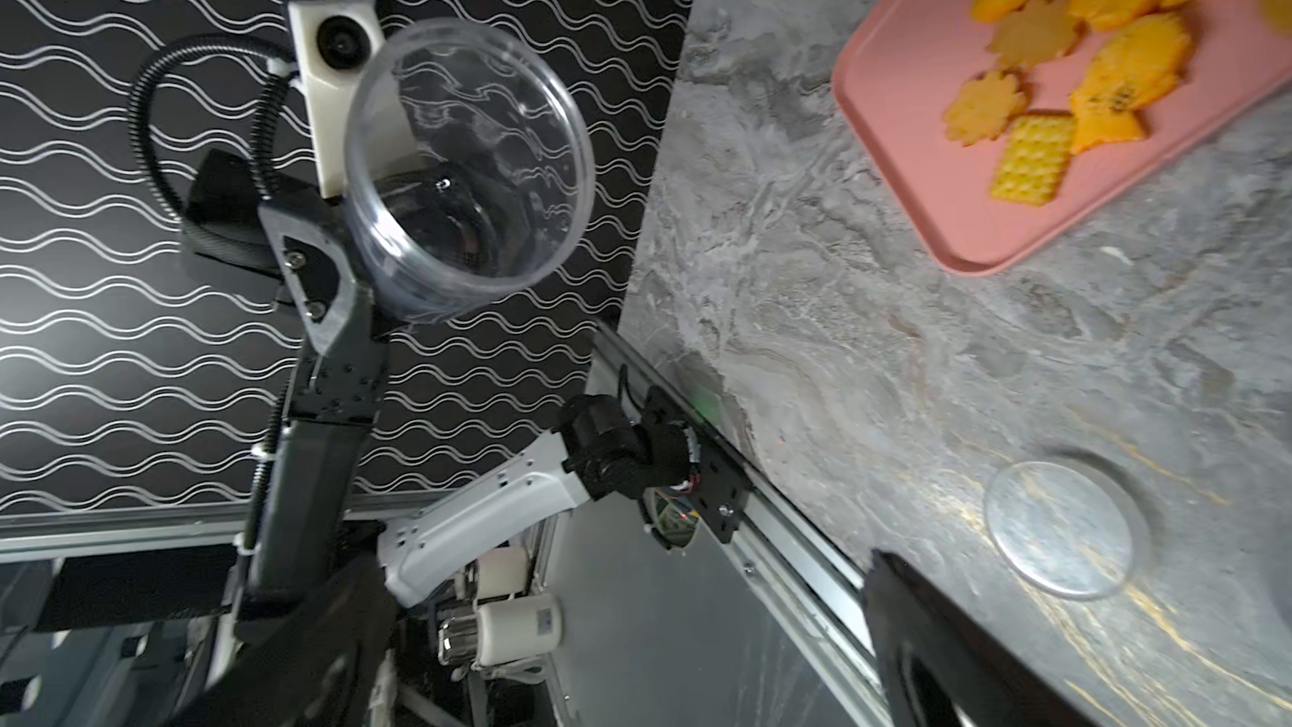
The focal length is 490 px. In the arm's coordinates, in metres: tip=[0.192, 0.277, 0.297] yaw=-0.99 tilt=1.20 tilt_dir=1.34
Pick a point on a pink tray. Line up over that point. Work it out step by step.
Pink tray: pixel (907, 62)
Where the gripper would land: (1170, 514)
Gap right in the image ≈ -0.075 m
Gap up in the image ≈ 0.287 m
Image right, in the arm's axes = (cos(yaw), sin(yaw)) = (cos(-0.99), sin(-0.99)) = (0.549, -0.836)
Image up, in the arm's axes = (-sin(yaw), cos(yaw)) = (0.836, 0.549)
Move = gap right × image right + gap up × image up = -0.075 × (0.549, -0.836) + 0.287 × (0.836, 0.549) = (0.199, 0.220) m
Target = tip + move = (0.192, 0.277) + (0.199, 0.220) = (0.391, 0.497) m
Length of the move = √(0.199² + 0.220²) = 0.297 m
Lined up already (within 0.02 m)? 0.297 ≥ 0.02, so no
